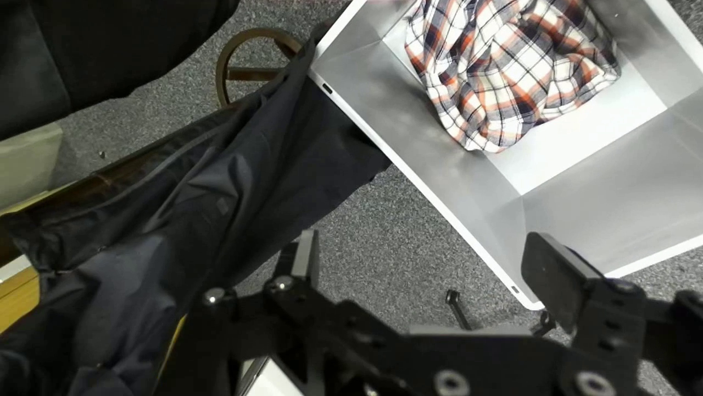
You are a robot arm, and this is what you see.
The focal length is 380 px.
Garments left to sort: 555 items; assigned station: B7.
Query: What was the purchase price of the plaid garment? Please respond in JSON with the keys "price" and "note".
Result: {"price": null, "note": "The purchase price cannot be determined from the photo."}
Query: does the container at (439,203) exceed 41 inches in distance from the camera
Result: no
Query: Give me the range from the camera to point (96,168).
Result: 82.0 inches
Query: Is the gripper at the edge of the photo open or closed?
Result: The gripper is open.
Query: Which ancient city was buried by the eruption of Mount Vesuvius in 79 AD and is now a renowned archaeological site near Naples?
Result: The city was Pompeii.
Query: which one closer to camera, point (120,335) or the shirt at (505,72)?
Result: point (120,335)
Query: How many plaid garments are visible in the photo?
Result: There is one plaid garment visible in the photo.
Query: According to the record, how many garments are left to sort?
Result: 555 items
